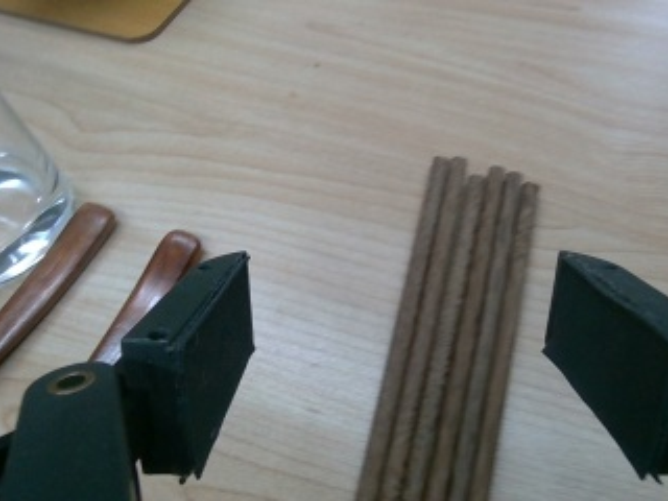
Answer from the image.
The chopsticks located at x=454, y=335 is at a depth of 15 cm.
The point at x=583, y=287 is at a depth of 8 cm.
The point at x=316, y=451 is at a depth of 14 cm.
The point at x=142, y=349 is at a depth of 7 cm.
